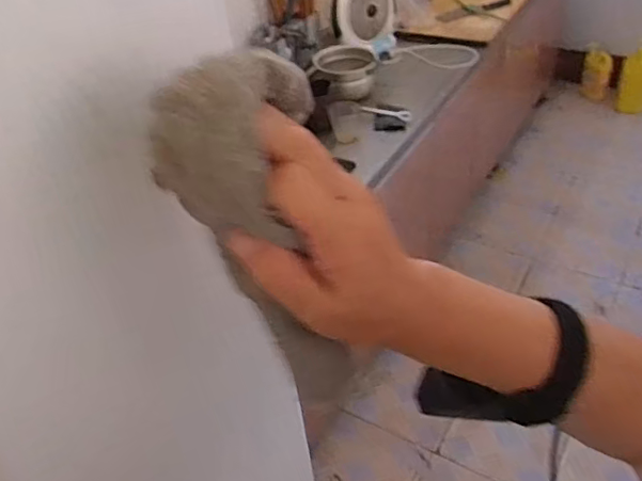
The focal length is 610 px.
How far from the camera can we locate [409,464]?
1594 millimetres

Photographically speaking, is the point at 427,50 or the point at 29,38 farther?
the point at 427,50

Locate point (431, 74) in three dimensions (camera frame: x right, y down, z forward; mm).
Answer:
(315, -477, 1733)

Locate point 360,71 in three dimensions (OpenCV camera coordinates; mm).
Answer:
(108, -462, 1661)

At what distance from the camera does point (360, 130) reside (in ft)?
5.025

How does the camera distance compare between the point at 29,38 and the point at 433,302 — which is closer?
the point at 29,38

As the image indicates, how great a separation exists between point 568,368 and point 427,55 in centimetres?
172.6

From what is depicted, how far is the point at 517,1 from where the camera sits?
7.154 feet

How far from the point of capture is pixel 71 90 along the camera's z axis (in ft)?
0.915

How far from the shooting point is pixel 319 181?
255mm

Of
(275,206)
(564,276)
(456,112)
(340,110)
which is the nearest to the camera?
(275,206)

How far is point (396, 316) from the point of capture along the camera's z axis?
29.2 cm

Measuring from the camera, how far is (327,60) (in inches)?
66.05

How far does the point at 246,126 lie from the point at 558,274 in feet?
6.800

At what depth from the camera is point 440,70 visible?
1.714m

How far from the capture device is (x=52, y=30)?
26.6cm

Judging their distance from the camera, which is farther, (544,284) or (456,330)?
(544,284)

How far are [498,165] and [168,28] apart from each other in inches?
98.23

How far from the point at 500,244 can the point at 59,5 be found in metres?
2.232

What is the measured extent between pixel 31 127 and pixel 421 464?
152.8cm

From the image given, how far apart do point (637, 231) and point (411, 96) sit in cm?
114.8

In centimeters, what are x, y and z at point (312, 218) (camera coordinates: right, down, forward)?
(-0.4, -0.9, 25.3)

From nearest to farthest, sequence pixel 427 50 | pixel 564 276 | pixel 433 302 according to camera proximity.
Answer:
pixel 433 302
pixel 427 50
pixel 564 276
